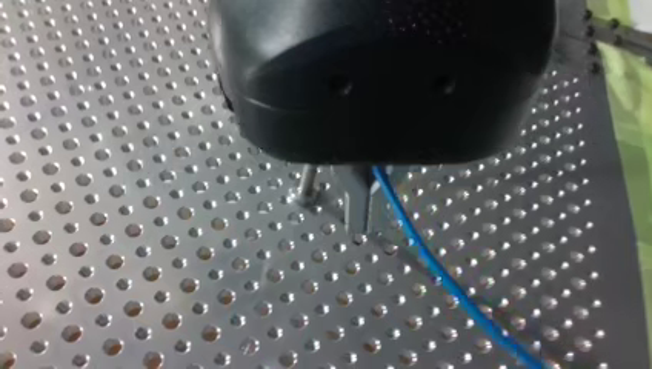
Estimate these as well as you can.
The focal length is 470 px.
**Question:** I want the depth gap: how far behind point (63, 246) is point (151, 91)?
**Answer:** 2.9in

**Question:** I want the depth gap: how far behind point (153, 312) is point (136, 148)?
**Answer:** 2.1in

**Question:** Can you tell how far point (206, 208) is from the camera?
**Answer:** 10.9in

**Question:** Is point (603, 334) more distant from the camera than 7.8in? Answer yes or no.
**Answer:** yes

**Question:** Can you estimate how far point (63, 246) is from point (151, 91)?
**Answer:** 4.9in

